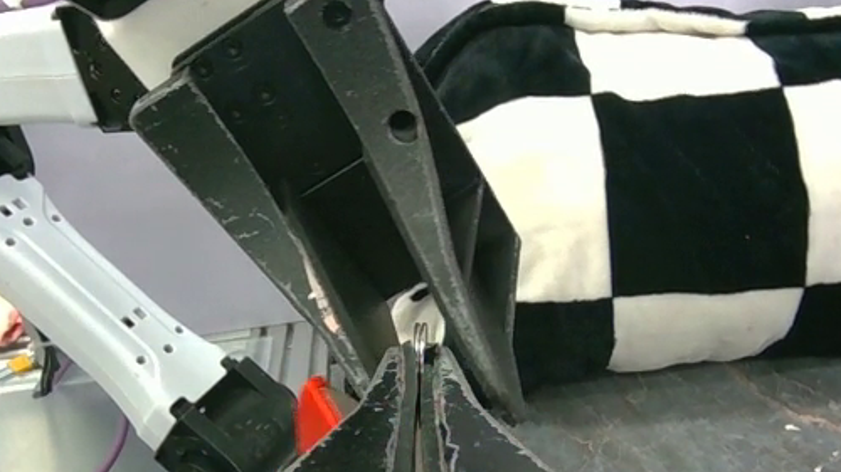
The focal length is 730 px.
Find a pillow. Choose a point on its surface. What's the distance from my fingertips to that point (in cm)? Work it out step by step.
Where the fingertips would meet: at (420, 361), depth ≈ 15.0 cm
Pillow: at (816, 180), depth ≈ 54.0 cm
Ahead = object depth − fingertip depth = 54.0 − 15.0 = 39.0 cm
Right of the fingertips ≈ 29.1 cm
Down from the fingertips ≈ -9.1 cm
Total distance = √(ahead² + right² + down²) = √(39.0² + 29.1² + (-9.1)²) = 49.5 cm
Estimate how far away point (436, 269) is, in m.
0.183
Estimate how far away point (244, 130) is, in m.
0.204
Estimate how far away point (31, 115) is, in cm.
36.2
